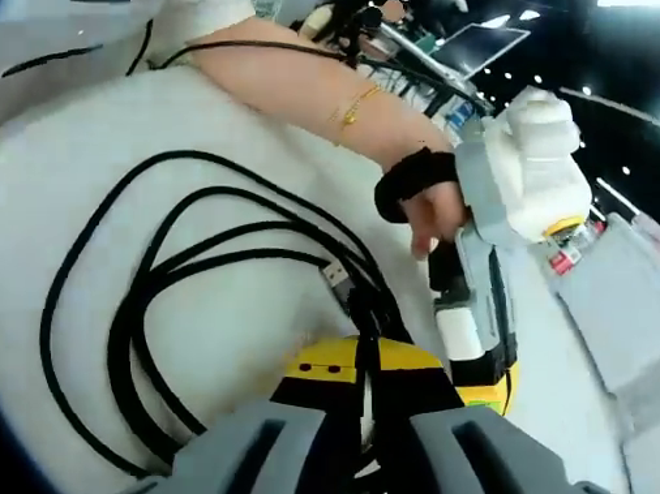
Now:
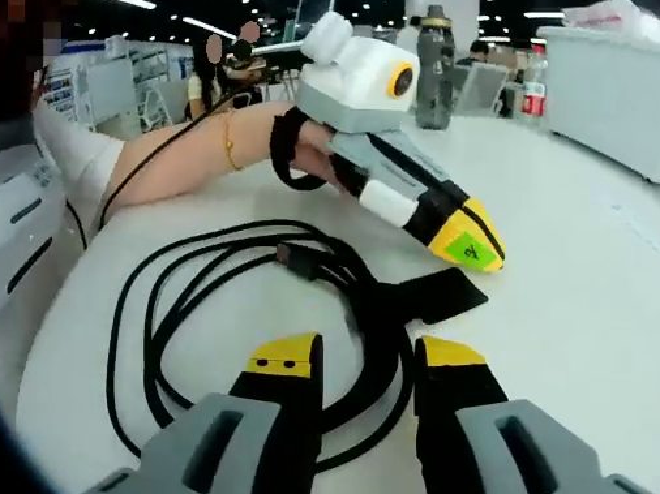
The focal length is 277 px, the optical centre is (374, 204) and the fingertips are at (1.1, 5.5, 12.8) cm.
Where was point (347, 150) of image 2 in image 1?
[468, 255]
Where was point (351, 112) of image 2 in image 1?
[505, 227]
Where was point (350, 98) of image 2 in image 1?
[518, 216]
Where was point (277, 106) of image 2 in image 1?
[427, 131]
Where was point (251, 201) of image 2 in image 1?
[311, 174]
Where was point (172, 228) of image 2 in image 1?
[220, 134]
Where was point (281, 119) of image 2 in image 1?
[427, 152]
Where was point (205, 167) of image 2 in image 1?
[303, 111]
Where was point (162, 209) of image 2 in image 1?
[222, 101]
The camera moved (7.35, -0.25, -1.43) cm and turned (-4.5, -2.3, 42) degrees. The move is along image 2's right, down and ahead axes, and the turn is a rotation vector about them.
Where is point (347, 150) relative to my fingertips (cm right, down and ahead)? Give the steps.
Match in image 1: (468, 255)
Lens distortion: small
Corrected for the turn = (468, 255) rotated by (4.5, 2.3, -42) degrees = (482, 155)
Parallax in x = 482 − 347 = 135 px
Pixels from centre = 482 − 374 = 108 px
Depth = (focal length × move right − pixels from centre × move ahead) ÷ parallax = (277 × 7.35 − 108 × (-1.43)) ÷ 135 = (2035.95 − (-154.44)) ÷ 135 = 2190.39 ÷ 135 = 16.2 cm
Right of the camera = (x − centre x) × depth ÷ focal length = (347 − 374) × 16.2 ÷ 277 = -1.6 cm
Down from the camera = (y − centre y) × depth ÷ focal length = (150 − 204) × 16.2 ÷ 277 = -3.2 cm
Offset = (right, down, depth) − fingertips = (-1.6, -3.2, 16.2) − (1.1, 5.5, 12.8) = (-2.7, -8.7, 3.4) cm
Between the fingers? no
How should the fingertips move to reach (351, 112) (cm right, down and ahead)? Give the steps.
Match in image 1: (505, 227)
Lens distortion: small
Corrected for the turn = (505, 227) rotated by (4.5, 2.3, -42) degrees = (493, 107)
Parallax in x = 493 − 351 = 142 px
Pixels from centre = 493 − 374 = 119 px
Depth = (focal length × move right − pixels from centre × move ahead) ÷ parallax = (277 × 7.35 − 119 × (-1.43)) ÷ 142 = (2035.95 − (-170.17)) ÷ 142 = 2206.12 ÷ 142 = 15.5 cm
Right of the camera ≈ -1.4 cm
Down from the camera ≈ -5.4 cm
Offset = (right, down, depth) − fingertips = (-1.4, -5.4, 15.5) − (1.1, 5.5, 12.8) = (-2.5, -10.9, 2.7) cm
Between the fingers? no
